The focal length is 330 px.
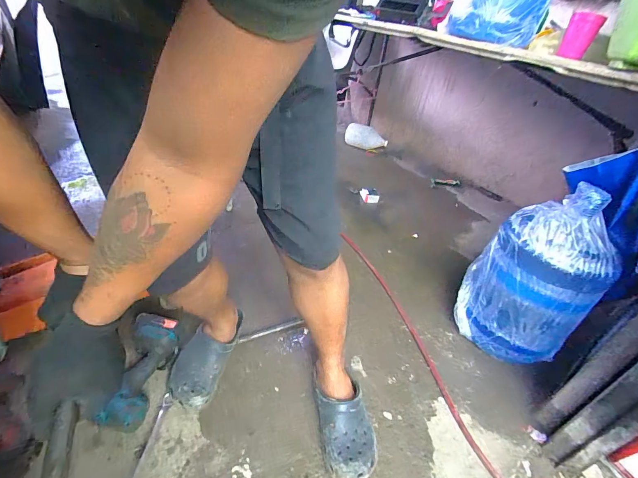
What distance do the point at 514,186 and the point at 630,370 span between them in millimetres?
1169

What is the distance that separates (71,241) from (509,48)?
3.499 ft

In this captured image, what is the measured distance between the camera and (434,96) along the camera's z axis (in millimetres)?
1715

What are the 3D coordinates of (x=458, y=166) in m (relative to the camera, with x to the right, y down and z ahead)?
(0.763, -0.403, 1.792)

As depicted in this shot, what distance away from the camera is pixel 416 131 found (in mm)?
1847

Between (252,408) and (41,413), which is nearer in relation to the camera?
(41,413)

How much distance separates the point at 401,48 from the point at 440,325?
4.758ft

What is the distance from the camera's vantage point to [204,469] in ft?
2.037

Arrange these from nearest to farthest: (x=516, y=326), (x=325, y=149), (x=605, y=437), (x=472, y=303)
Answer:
(x=325, y=149) → (x=605, y=437) → (x=516, y=326) → (x=472, y=303)

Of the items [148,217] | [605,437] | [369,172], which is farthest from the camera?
[369,172]

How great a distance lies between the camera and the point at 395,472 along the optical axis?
0.662 meters

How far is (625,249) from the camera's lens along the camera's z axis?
0.693 meters

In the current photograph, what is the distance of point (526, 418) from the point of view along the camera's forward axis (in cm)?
78.6

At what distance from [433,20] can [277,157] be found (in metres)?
1.251

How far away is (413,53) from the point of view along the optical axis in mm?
1674

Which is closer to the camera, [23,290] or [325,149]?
[325,149]

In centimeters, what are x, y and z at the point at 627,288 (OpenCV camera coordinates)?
(61.9, 9.9, 66.8)

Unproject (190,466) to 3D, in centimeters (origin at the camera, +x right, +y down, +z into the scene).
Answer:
(-24.3, 42.8, 62.0)

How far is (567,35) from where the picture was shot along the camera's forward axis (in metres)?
0.767

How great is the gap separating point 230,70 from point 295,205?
257 millimetres

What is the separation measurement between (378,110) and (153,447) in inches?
73.99

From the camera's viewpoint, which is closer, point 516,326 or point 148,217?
point 148,217

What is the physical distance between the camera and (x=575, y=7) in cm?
122.9
